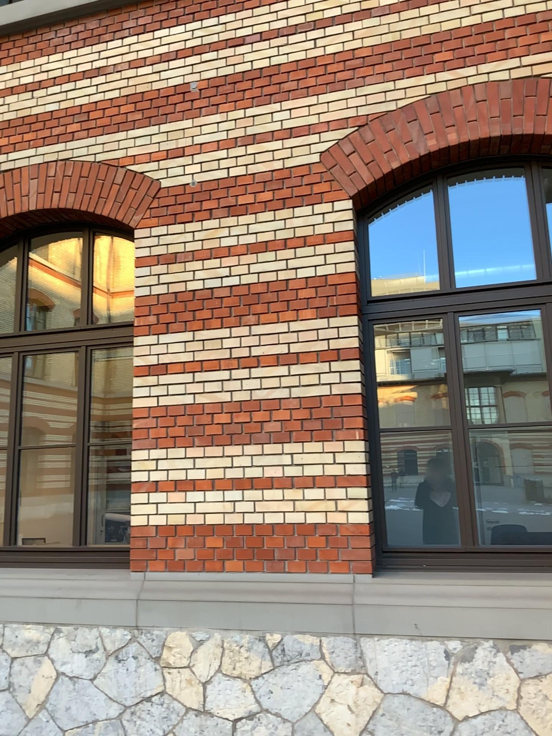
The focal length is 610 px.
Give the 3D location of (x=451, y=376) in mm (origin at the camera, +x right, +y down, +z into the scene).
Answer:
(1115, 105, 3855)

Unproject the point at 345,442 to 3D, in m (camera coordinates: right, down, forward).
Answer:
(0.43, 0.50, 3.72)

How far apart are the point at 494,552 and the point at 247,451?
5.24ft

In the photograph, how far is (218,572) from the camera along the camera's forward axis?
12.3ft

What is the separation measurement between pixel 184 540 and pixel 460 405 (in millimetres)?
1940

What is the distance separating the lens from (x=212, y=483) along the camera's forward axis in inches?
153

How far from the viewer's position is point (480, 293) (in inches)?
154

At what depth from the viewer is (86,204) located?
4.57 meters

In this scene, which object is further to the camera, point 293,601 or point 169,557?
point 169,557

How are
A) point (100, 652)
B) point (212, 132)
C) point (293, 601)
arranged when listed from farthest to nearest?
point (212, 132) → point (100, 652) → point (293, 601)

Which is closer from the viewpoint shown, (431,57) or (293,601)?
(293,601)

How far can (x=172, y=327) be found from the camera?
13.6 ft

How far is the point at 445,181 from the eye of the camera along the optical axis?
409 cm

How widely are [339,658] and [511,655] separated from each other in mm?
915

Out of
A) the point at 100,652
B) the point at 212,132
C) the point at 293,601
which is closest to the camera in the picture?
the point at 293,601

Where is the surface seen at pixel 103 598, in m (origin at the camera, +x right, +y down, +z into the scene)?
(-1.08, 1.50, 3.86)

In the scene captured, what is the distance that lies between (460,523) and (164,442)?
1.93m

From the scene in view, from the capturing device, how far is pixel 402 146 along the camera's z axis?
3.93 metres

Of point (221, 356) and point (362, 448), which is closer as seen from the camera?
point (362, 448)

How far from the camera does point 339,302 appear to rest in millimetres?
3873

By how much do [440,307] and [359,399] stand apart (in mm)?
817

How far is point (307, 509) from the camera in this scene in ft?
12.2

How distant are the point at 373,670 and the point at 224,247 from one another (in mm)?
2741
